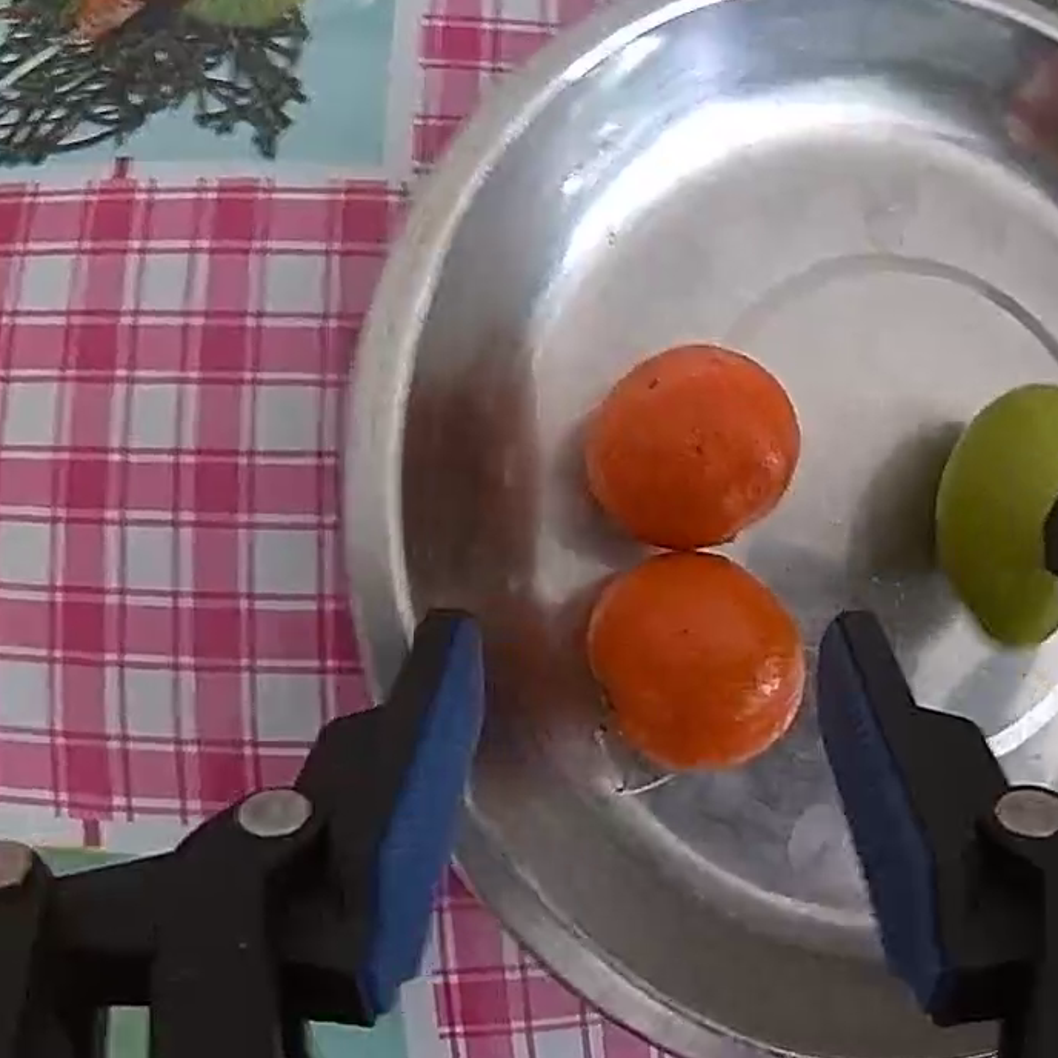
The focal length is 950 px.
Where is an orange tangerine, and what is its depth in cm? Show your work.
Position in the image: (695, 678)
Endpoints: (658, 555), (738, 765)
Span in pixels = sqrt((738 - 658)^2 + (765 - 555)^2) = 225 px
Actual span: about 3.7 cm
Depth = focal length * actual span / span in pixels = 950 * 3.7 / 225 = 15.6 cm
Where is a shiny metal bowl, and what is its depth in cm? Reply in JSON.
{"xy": [588, 140], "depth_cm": 17.5}
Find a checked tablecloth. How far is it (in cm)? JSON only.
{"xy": [157, 417], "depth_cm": 16.1}
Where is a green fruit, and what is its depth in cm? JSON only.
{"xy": [1018, 509], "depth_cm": 16.4}
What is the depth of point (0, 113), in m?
0.165
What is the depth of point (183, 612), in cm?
15.4
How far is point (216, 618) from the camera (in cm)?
15.5
